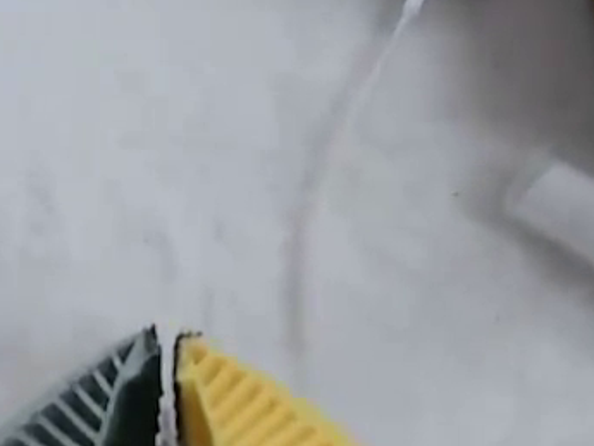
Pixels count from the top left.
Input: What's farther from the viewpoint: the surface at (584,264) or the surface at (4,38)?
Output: the surface at (4,38)
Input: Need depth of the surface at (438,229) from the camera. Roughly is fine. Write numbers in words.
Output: eighteen centimetres
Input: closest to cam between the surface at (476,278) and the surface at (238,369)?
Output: the surface at (238,369)
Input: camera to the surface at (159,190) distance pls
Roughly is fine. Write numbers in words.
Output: twenty centimetres
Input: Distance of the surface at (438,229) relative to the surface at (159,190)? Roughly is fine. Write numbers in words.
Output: seven centimetres
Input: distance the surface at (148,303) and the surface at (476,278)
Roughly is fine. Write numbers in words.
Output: eight centimetres
